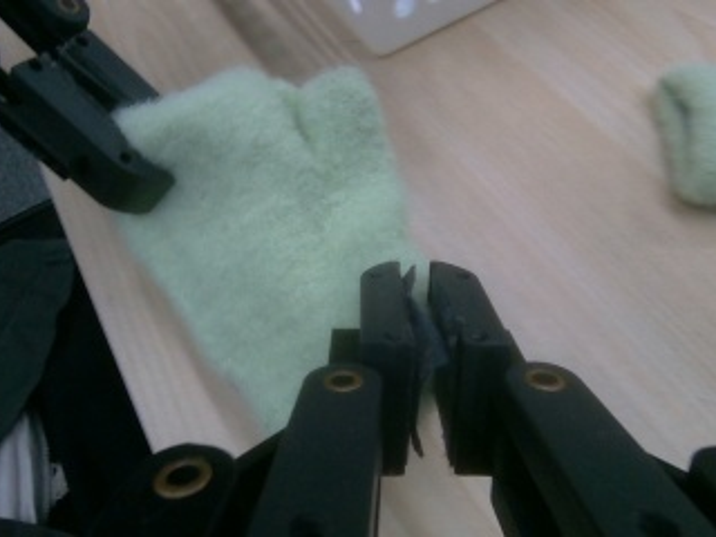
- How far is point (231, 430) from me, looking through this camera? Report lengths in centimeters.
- Approx. 14.8 cm
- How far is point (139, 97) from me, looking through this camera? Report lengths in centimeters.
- Approx. 11.2 cm
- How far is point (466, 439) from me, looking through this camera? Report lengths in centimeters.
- Approx. 7.4 cm
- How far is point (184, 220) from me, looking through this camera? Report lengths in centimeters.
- Approx. 11.6 cm
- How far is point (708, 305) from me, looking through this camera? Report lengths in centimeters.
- Approx. 14.6 cm
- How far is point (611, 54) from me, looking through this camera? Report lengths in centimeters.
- Approx. 19.5 cm
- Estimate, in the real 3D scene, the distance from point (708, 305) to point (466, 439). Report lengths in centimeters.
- Approx. 11.7 cm
